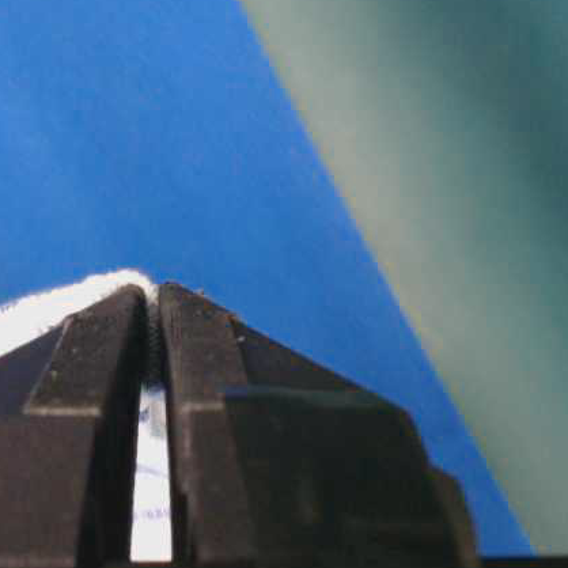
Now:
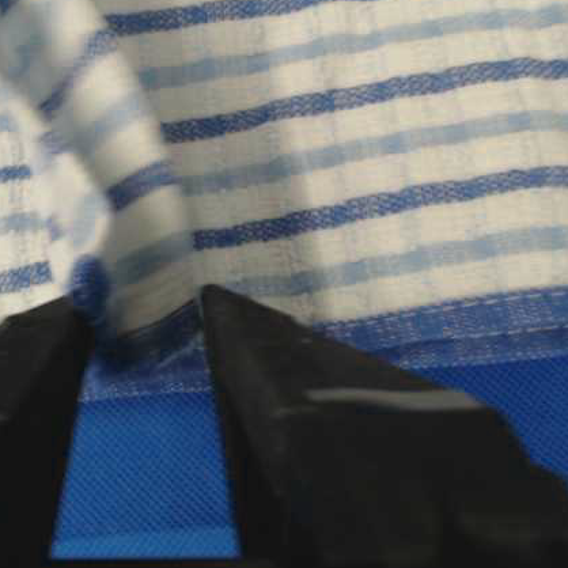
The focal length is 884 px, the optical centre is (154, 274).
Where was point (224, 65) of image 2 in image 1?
out of view
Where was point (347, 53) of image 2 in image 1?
out of view
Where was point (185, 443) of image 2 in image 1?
out of view
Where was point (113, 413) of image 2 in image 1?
out of view
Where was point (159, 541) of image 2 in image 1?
out of view
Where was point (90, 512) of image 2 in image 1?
out of view
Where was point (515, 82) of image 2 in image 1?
out of view
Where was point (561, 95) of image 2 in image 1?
out of view
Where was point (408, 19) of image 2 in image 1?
out of view
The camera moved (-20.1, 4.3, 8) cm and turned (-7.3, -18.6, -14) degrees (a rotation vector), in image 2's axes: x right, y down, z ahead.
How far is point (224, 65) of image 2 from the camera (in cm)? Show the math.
In image 1: out of view, so can't triangulate
Depth by eye: about 21.5 cm
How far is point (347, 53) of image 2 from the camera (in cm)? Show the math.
In image 1: out of view, so can't triangulate
Depth by eye: about 21.0 cm
